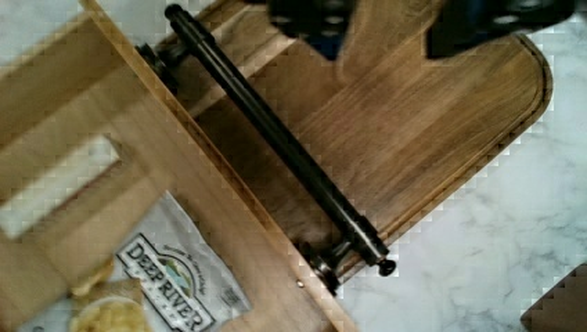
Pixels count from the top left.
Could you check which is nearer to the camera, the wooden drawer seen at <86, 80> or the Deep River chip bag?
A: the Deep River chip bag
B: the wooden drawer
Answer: A
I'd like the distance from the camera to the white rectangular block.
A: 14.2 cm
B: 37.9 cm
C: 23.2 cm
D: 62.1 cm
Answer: B
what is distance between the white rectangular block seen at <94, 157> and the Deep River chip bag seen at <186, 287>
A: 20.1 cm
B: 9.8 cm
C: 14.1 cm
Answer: C
